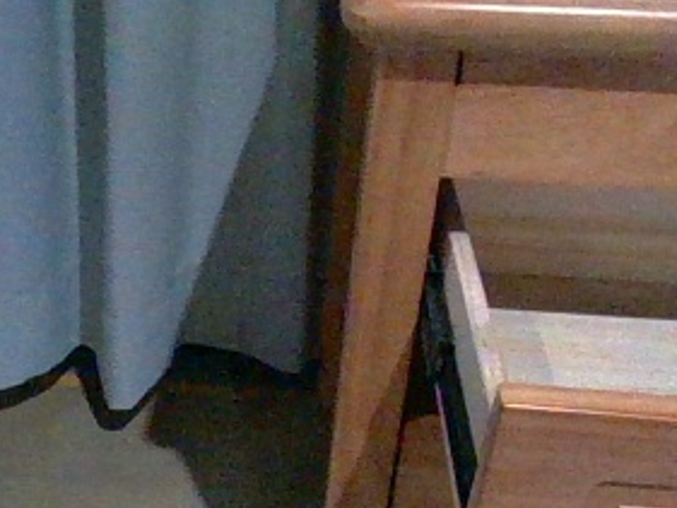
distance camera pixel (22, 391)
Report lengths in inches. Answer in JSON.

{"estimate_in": 38.9}

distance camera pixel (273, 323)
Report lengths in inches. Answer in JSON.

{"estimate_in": 37.8}

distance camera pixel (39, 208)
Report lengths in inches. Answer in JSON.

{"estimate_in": 32.9}

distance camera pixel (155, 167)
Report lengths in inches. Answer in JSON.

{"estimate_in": 32.1}

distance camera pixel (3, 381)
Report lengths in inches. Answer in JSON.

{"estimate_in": 35.7}

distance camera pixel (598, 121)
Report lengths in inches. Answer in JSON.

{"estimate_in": 19.2}

